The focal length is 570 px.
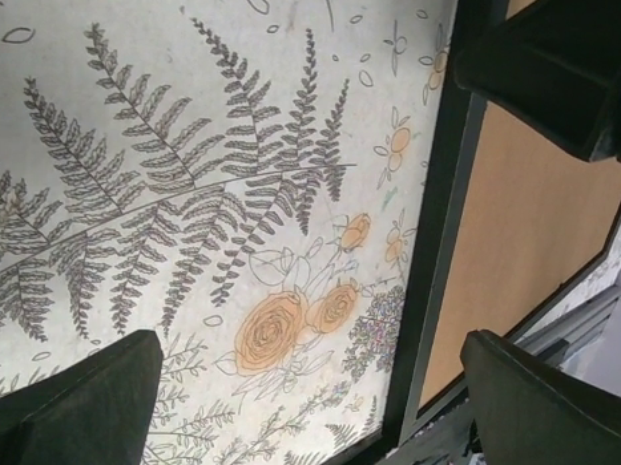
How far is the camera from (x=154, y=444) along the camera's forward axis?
0.710ft

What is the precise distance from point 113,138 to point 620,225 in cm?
59.3

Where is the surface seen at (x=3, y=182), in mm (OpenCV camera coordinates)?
(-73, -12, 138)

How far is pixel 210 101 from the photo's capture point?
0.559 feet

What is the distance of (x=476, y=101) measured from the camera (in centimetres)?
25.4

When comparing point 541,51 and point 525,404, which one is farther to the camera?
point 541,51

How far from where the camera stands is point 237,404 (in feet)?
0.799

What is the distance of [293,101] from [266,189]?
0.103 ft

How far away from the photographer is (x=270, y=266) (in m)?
0.222

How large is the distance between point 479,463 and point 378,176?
1.543 ft

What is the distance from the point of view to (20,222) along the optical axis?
0.144 metres

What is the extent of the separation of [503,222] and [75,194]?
0.869 ft

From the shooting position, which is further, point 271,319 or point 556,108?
point 271,319

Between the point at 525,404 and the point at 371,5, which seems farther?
the point at 371,5

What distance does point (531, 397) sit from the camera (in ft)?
0.330

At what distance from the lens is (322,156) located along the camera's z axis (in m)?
0.216

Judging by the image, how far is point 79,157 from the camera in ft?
0.487

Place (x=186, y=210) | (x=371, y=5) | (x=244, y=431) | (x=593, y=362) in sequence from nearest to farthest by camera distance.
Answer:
1. (x=186, y=210)
2. (x=371, y=5)
3. (x=244, y=431)
4. (x=593, y=362)

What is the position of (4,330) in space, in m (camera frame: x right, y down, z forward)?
(-0.082, 0.026, 0.153)

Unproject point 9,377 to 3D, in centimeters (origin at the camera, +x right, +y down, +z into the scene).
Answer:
(-8.5, 4.1, 16.0)

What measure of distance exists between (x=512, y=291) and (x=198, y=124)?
0.318 m

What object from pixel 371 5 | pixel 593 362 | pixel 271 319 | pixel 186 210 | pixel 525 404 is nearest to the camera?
pixel 525 404

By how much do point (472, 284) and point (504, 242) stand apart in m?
0.035
